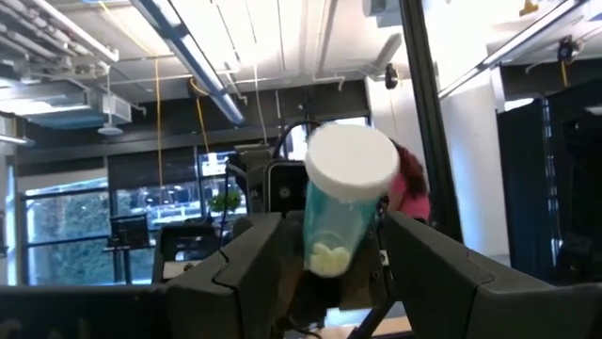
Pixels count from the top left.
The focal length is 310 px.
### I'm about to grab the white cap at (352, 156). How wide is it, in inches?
It's about 0.9 in across.

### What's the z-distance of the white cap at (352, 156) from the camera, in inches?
I'd estimate 3.1 in.

